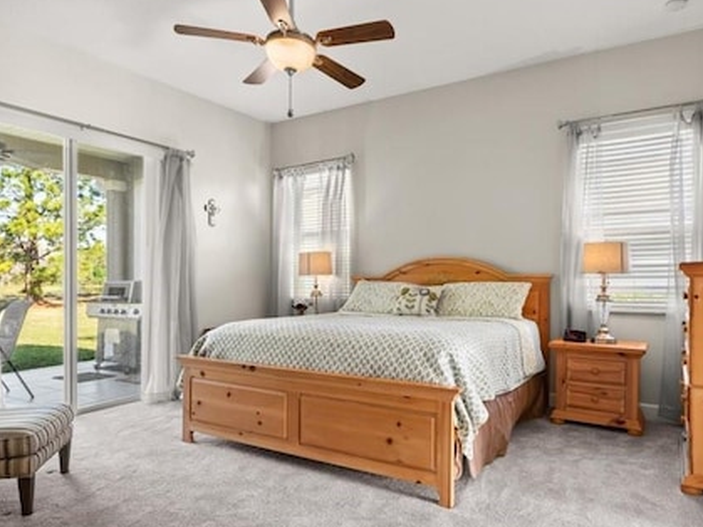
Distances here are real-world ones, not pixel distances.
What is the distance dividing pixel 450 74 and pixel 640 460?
11.1 ft

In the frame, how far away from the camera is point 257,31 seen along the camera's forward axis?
3.86m

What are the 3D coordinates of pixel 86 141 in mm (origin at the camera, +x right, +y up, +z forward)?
(-2138, 984, 4333)

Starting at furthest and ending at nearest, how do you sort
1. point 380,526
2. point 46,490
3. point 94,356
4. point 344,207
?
point 344,207
point 94,356
point 46,490
point 380,526

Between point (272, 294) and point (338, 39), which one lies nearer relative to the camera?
point (338, 39)

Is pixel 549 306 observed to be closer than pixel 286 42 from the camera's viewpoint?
No

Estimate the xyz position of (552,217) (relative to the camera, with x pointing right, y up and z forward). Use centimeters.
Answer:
(168, 38, 416)

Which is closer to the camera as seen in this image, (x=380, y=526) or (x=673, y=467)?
(x=380, y=526)

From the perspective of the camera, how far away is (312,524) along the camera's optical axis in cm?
225

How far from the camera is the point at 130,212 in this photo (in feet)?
15.7

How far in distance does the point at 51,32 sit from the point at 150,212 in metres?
1.56

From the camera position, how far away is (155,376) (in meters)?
4.71

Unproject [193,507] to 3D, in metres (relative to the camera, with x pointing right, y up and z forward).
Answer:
(-0.74, -1.16, 2.46)

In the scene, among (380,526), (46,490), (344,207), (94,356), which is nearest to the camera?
(380,526)

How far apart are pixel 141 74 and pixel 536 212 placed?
364 centimetres

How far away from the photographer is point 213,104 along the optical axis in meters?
5.36

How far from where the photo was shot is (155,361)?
15.4ft

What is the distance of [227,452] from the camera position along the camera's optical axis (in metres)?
3.22

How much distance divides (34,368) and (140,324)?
0.88m

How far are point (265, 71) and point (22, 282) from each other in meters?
2.47

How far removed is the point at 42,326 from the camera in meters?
4.15

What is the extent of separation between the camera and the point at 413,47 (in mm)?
4042

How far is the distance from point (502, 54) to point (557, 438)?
9.76 feet
